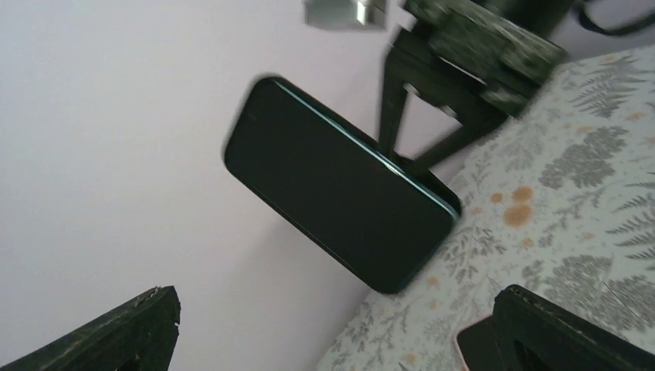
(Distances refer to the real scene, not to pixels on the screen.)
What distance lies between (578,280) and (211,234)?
444 mm

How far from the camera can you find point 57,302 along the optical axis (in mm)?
378

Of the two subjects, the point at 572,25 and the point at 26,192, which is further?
the point at 572,25

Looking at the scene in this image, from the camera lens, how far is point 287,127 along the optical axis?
20.4 cm

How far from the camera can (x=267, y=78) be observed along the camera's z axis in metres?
0.201

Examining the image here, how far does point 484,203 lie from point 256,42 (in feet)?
1.391

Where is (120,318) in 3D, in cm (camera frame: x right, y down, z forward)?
(-4.5, 2.9, 7.1)

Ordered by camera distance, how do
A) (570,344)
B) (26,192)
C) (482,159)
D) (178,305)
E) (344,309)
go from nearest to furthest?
(570,344) < (178,305) < (26,192) < (344,309) < (482,159)

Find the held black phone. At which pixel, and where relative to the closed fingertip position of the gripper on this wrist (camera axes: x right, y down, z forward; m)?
(340, 205), offset (0.005, -0.022, 0.109)

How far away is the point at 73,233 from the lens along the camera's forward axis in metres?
0.380

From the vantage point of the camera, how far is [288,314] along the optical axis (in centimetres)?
51.3

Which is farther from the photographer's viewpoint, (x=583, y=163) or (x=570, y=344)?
(x=583, y=163)

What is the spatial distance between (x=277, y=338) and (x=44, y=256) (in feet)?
1.043

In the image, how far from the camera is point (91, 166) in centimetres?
38.2

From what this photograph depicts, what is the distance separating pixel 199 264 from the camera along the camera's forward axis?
44.3 cm

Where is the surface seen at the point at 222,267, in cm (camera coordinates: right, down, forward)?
(-14.7, 11.4, 45.8)

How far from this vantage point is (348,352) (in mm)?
510

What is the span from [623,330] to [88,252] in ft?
1.864
